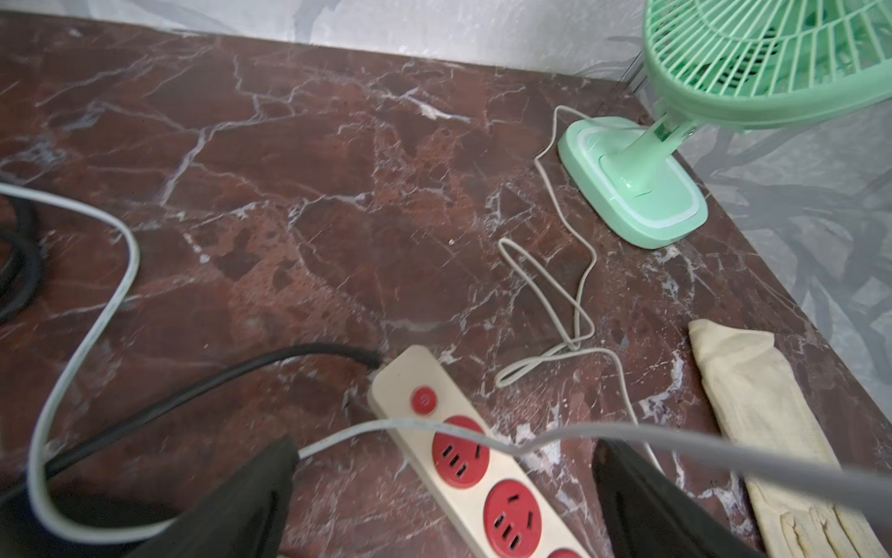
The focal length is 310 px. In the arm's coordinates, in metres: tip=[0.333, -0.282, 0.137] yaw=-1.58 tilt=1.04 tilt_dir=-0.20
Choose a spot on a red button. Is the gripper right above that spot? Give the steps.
Red button: at (423, 396)
Going straight down, the gripper lands at: (386, 467)
Error right in the picture ≈ 0.016 m
Error up in the picture ≈ 0.035 m
Picture right, in the arm's axes = (cos(yaw), sin(yaw)) = (cos(-1.58), sin(-1.58)) = (-0.009, -1.000)
Picture up, in the arm's axes = (-sin(yaw), cos(yaw)) = (1.000, -0.009)
Move = error right × picture right + error up × picture up = 0.016 × (-0.009, -1.000) + 0.035 × (1.000, -0.009) = (0.035, -0.016) m
Goal = tip + move = (0.333, -0.282) + (0.035, -0.016) = (0.368, -0.298) m
Distance to move = √(0.035² + (-0.016)²) = 0.038 m
Lined up (within 0.02 m)? 0.038 ≥ 0.02, so no
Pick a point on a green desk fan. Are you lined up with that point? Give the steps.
Green desk fan: at (748, 63)
Going straight down, the gripper lands at: (386, 467)
Error right in the picture ≈ 0.225 m
Error up in the picture ≈ 0.243 m
Picture right, in the arm's axes = (cos(yaw), sin(yaw)) = (cos(-1.58), sin(-1.58)) = (-0.009, -1.000)
Picture up, in the arm's axes = (-sin(yaw), cos(yaw)) = (1.000, -0.009)
Move = error right × picture right + error up × picture up = 0.225 × (-0.009, -1.000) + 0.243 × (1.000, -0.009) = (0.241, -0.227) m
Goal = tip + move = (0.333, -0.282) + (0.241, -0.227) = (0.574, -0.509) m
Distance to move = √(0.241² + (-0.227)²) = 0.331 m
Lined up (within 0.02 m)? 0.331 ≥ 0.02, so no
